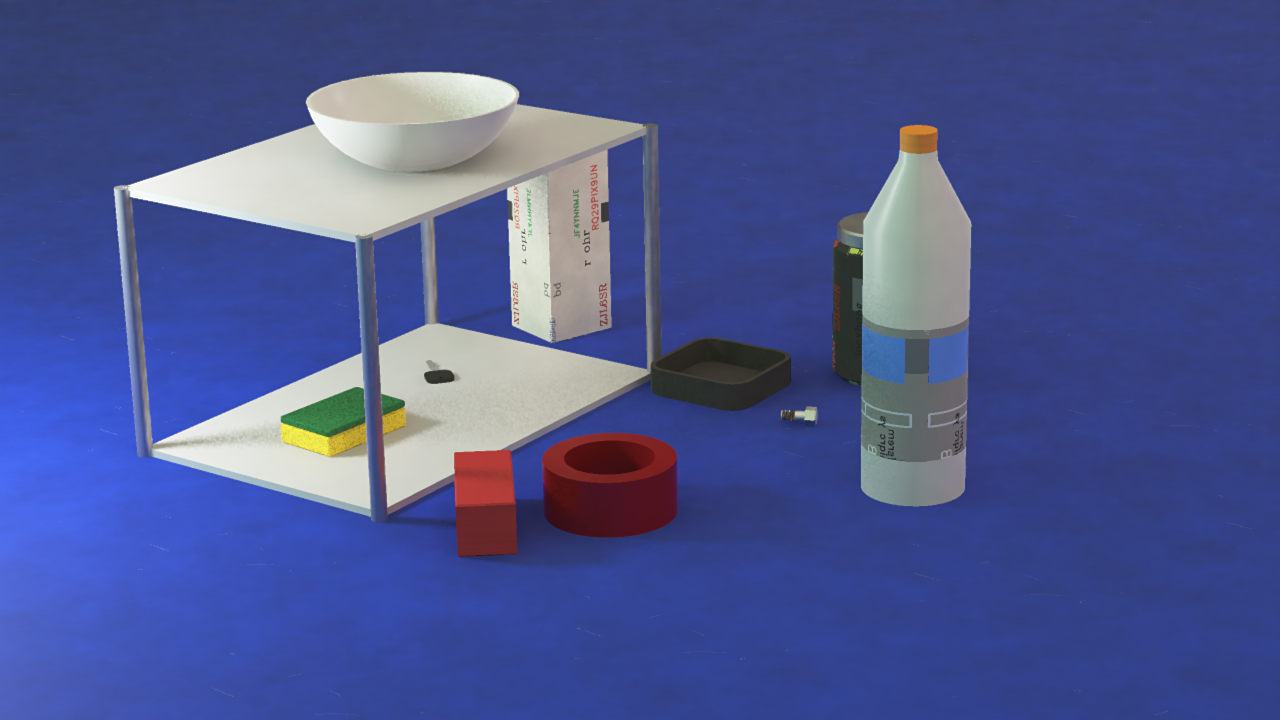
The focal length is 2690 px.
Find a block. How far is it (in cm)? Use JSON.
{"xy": [485, 503], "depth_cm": 214.5}
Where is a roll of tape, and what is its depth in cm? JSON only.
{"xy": [610, 485], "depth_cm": 217.4}
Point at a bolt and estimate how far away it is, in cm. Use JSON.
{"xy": [801, 416], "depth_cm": 241.4}
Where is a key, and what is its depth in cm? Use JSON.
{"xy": [437, 374], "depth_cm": 253.2}
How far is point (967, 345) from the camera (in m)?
2.223
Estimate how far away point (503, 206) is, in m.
3.091
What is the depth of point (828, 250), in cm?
291.0
